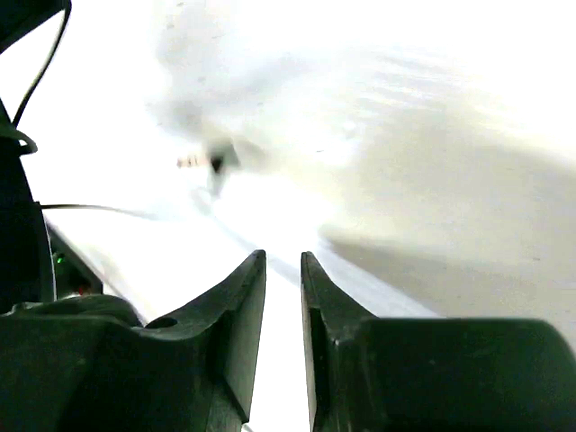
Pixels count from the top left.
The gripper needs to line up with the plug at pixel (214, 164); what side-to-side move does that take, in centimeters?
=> 3.9 cm to the left.
